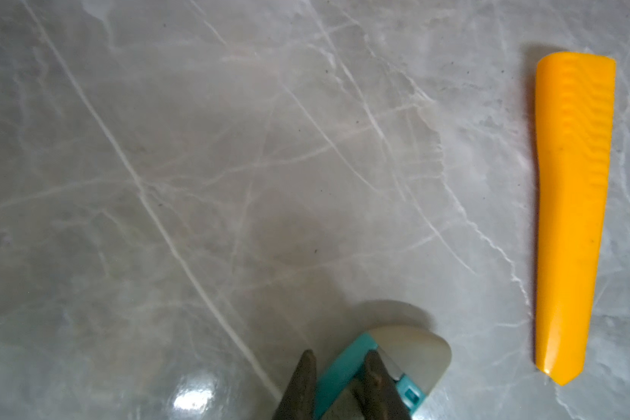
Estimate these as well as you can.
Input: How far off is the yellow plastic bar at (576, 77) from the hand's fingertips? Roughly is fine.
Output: about 6 inches
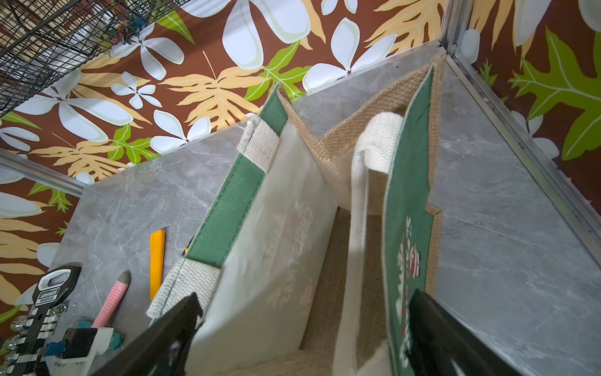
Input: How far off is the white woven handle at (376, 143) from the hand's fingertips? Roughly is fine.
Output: about 4 inches
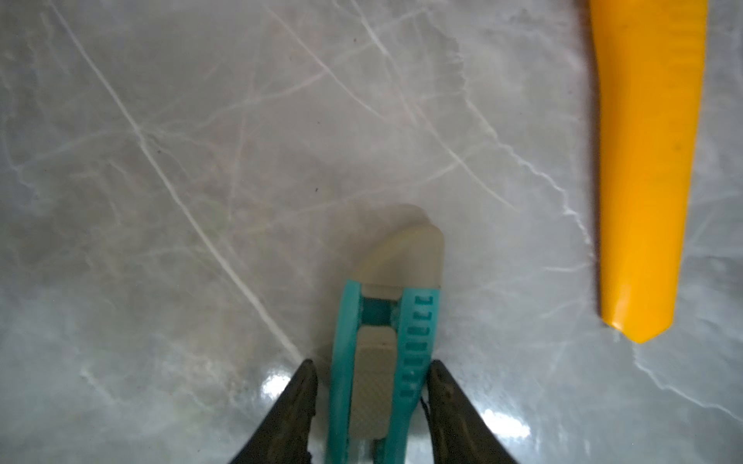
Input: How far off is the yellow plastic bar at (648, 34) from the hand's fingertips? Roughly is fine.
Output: about 6 inches
